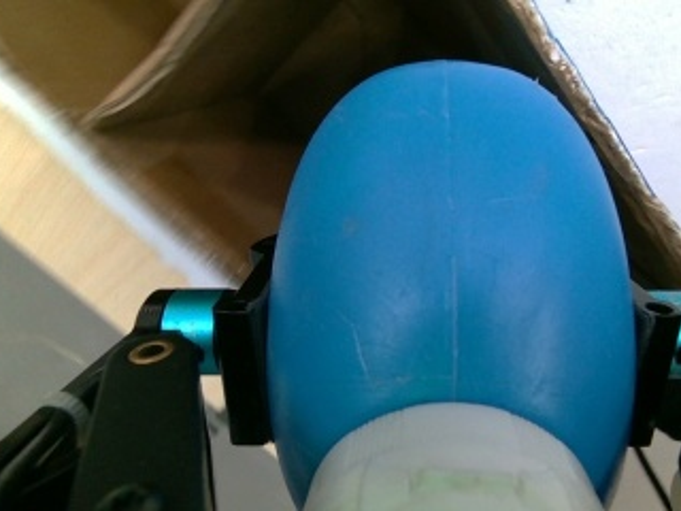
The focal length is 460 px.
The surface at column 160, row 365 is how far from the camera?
2.8 in.
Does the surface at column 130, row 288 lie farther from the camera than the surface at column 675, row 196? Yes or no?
Yes.
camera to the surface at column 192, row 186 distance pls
5.5 in.
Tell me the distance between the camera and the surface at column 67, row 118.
4.5 in.
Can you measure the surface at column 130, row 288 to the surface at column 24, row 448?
11.5 in.
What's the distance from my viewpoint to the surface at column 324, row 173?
3.0 in.
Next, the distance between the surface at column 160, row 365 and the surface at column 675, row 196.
11.8 in.
